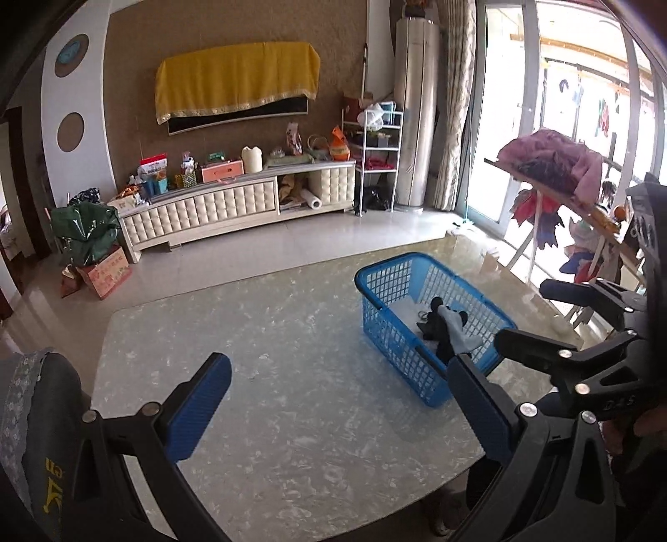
* **depth at the spot at pixel <137, 364> (centimeters):** 38.6
* **depth at the spot at pixel <131, 383> (centimeters):** 34.9
* **depth at the spot at pixel <390, 274> (centimeters):** 48.4
* **depth at the spot at pixel <512, 229> (centimeters):** 163.3
* **depth at the spot at pixel <271, 446> (centimeters):** 31.2
* **depth at the spot at pixel <264, 236> (centimeters):** 161.8
* **lens-to-spot at pixel <204, 172> distance (centimeters):** 128.4
* **the spot at pixel <390, 274>–the spot at pixel <131, 383> distance (centimeters):** 56.5
